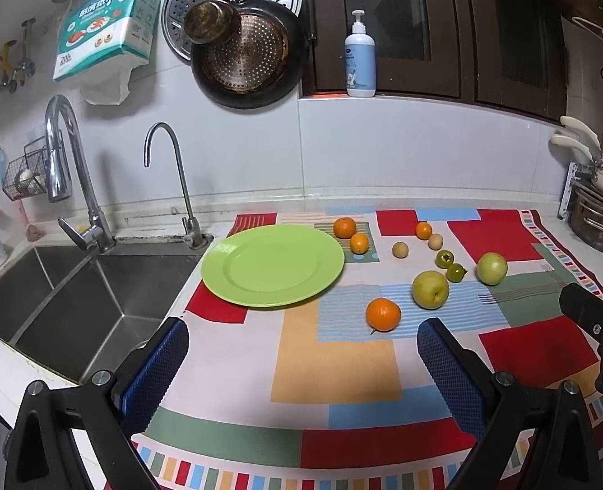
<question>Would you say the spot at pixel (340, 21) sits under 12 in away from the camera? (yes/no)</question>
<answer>no</answer>
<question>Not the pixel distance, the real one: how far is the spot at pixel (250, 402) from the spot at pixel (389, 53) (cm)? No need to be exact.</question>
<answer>67 cm</answer>
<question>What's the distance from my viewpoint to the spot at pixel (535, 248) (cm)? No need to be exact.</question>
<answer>41 cm</answer>
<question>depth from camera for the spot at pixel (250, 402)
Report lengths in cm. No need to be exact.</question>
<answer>23 cm</answer>
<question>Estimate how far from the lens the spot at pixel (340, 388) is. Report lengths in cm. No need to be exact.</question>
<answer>24 cm</answer>
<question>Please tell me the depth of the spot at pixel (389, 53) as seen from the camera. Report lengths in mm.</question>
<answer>478 mm</answer>
